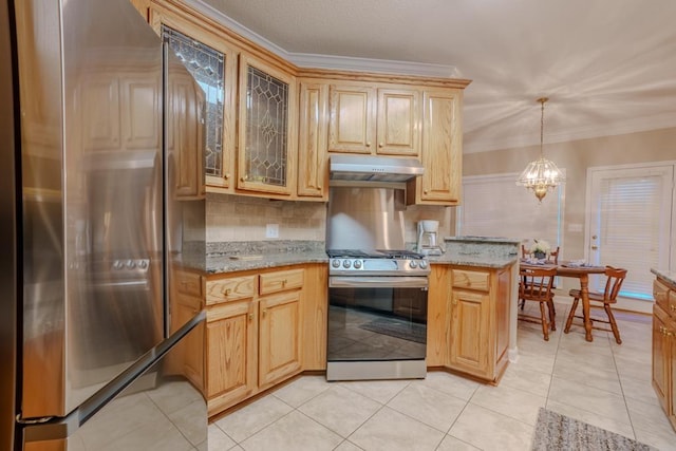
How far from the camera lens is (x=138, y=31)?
0.74 meters

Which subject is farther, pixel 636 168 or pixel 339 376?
pixel 636 168

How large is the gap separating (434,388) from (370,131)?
1.98 metres

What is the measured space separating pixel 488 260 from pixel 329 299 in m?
1.21

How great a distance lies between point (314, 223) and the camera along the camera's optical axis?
8.80 feet

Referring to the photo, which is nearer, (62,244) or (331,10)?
(62,244)

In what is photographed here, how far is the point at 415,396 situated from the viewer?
1954 mm

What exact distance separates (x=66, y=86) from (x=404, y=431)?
1.96 meters

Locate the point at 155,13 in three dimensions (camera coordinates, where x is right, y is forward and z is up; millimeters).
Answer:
(-991, 1615, 1155)

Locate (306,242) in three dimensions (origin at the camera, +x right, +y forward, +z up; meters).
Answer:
(-0.28, 2.66, -0.15)

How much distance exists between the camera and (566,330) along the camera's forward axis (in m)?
3.19

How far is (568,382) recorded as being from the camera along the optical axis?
7.07ft

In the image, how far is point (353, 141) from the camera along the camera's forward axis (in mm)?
2443

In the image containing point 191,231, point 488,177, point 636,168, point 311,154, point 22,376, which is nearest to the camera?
point 22,376

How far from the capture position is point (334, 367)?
2.11 metres

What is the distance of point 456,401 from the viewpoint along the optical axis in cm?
190

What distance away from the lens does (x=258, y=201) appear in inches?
96.6

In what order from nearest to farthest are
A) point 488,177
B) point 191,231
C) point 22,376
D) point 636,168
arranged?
point 22,376
point 191,231
point 636,168
point 488,177

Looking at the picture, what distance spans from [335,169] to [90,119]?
1.77 m

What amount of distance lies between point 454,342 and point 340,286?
96 centimetres

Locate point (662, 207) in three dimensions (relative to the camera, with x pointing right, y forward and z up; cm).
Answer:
(410, 375, 23)

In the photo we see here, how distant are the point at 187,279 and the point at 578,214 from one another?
17.0ft

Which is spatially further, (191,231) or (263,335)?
(263,335)
